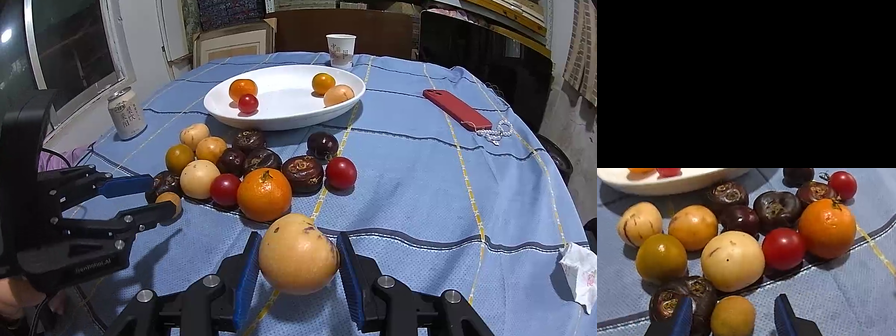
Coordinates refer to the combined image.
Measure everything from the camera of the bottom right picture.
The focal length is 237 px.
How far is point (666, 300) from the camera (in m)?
0.140
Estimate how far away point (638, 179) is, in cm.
27.0
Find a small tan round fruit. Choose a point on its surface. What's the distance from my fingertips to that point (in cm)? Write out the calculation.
Where the fingertips would meet: pixel (731, 304), depth ≈ 13.1 cm
Small tan round fruit: pixel (732, 320), depth ≈ 12.6 cm
Forward = object depth - fingertip depth = 12.6 - 13.1 = -0.5 cm
Right of the fingertips ≈ 0.0 cm
Down from the fingertips ≈ 0.8 cm
Straight-line distance = √(forward² + right² + down²) = √((-0.5)² + 0.0² + 0.8²) = 0.9 cm
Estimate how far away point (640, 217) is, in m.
0.182
